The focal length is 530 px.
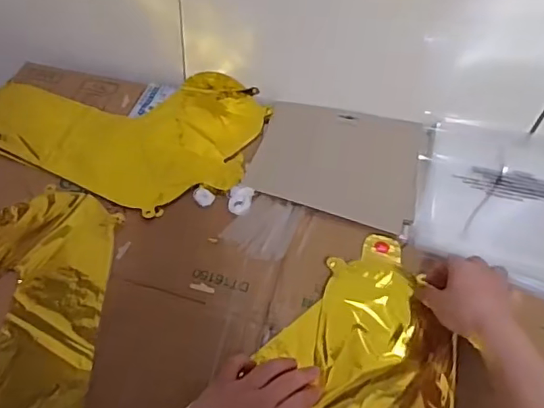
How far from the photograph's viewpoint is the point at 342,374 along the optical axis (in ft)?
1.746

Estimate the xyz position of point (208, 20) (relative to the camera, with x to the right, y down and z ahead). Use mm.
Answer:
(-86, -240, 693)

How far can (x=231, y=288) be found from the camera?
58.5cm

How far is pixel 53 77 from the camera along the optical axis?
31.01 inches

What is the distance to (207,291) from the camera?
577 millimetres

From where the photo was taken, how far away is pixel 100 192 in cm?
64.2

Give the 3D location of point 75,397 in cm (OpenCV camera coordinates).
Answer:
(-19.7, 19.4, 49.9)

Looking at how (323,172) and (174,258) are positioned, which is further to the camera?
(323,172)

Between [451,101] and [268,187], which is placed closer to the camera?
[268,187]

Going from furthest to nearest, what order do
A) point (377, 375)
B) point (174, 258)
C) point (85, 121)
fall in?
point (85, 121)
point (174, 258)
point (377, 375)

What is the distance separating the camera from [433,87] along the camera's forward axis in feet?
2.493

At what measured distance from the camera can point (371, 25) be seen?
0.712m

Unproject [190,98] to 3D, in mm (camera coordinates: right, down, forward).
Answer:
(-122, -155, 772)

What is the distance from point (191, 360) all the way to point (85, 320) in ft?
0.410

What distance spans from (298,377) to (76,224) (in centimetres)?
31.2

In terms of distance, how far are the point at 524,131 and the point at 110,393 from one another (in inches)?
23.87

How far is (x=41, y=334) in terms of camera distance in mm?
522

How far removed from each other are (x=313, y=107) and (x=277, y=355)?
36.4cm

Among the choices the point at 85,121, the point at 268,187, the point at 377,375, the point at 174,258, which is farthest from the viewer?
the point at 85,121

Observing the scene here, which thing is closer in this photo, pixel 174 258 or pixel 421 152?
pixel 174 258

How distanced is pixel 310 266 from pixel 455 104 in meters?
0.326

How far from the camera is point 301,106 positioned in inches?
29.82

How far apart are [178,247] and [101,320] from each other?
12.4 centimetres
